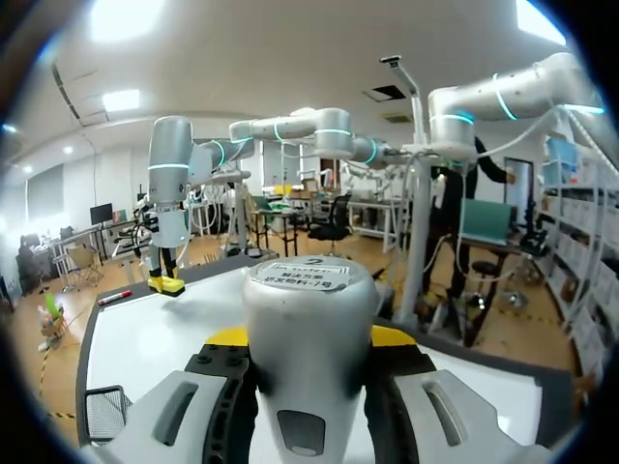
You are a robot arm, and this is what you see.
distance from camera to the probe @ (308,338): 0.06 m.
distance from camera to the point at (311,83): 2.44 m.
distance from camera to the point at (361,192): 3.92 m.
